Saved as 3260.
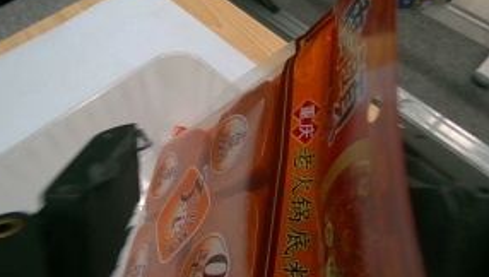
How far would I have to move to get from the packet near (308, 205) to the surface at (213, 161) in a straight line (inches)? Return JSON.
{"estimate_in": 3.3}

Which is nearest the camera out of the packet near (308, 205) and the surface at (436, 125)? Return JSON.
{"estimate": "packet near (308, 205)"}

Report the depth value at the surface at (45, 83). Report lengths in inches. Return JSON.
{"estimate_in": 13.8}

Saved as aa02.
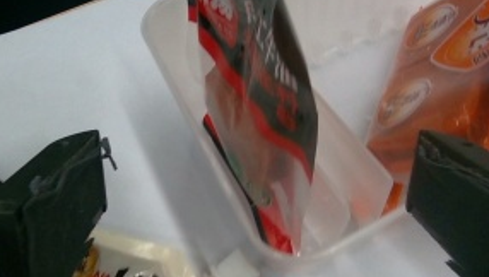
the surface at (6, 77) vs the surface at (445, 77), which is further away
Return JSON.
{"estimate": "surface at (6, 77)"}

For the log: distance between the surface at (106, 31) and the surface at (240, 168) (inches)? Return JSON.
{"estimate_in": 8.7}

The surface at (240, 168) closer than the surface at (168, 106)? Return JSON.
{"estimate": true}

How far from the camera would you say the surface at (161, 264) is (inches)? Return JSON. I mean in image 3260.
{"estimate_in": 8.4}

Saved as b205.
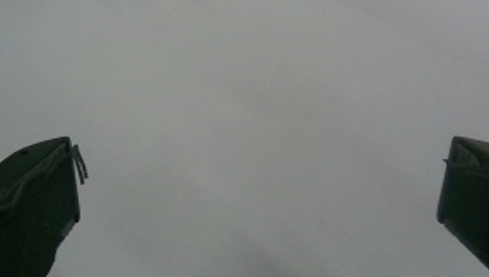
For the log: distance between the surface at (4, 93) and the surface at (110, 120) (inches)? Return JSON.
{"estimate_in": 2.9}

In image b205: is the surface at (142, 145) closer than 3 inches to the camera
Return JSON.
{"estimate": false}

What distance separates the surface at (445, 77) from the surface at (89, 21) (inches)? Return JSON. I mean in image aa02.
{"estimate_in": 11.8}

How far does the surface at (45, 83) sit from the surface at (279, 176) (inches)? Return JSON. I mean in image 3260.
{"estimate_in": 11.3}

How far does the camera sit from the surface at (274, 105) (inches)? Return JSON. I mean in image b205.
{"estimate_in": 8.2}

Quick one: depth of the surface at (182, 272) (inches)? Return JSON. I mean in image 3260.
{"estimate_in": 7.6}

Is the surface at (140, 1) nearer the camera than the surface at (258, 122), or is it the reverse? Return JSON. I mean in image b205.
{"estimate": "surface at (258, 122)"}

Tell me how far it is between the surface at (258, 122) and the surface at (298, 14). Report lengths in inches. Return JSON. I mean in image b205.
{"estimate_in": 3.8}

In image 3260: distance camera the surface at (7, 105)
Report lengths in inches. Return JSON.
{"estimate_in": 13.2}

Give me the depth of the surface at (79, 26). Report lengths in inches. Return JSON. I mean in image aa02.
{"estimate_in": 13.3}

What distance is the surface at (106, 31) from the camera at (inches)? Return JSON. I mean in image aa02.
{"estimate_in": 12.9}

